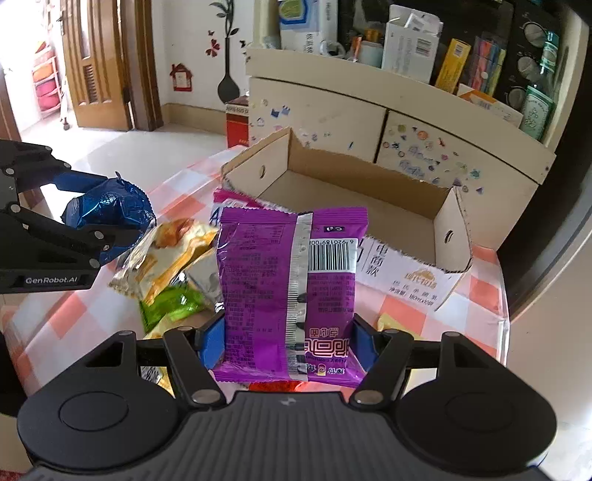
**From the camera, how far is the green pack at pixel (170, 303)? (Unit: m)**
0.253 m

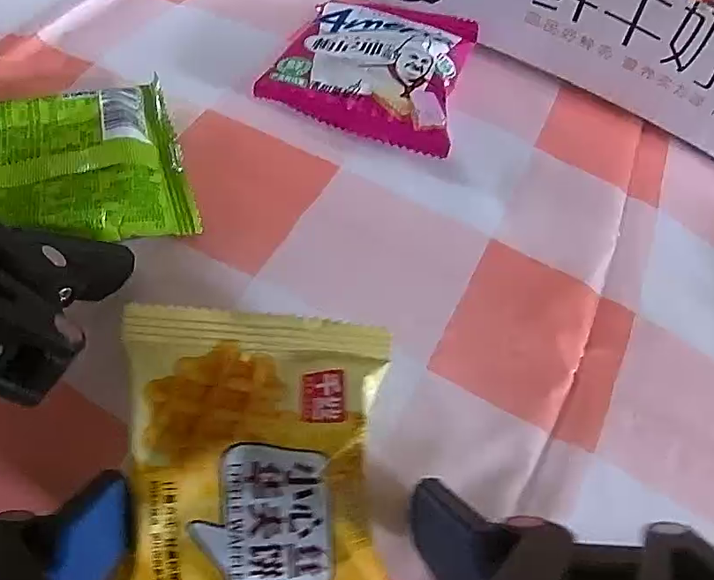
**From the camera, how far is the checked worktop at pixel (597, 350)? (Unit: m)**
0.192 m

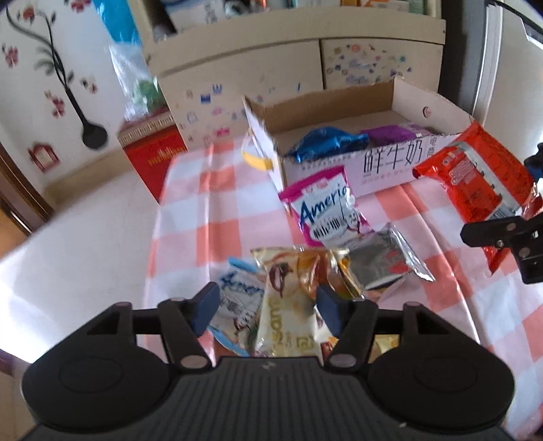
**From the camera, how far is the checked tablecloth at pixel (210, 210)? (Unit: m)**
0.309 m

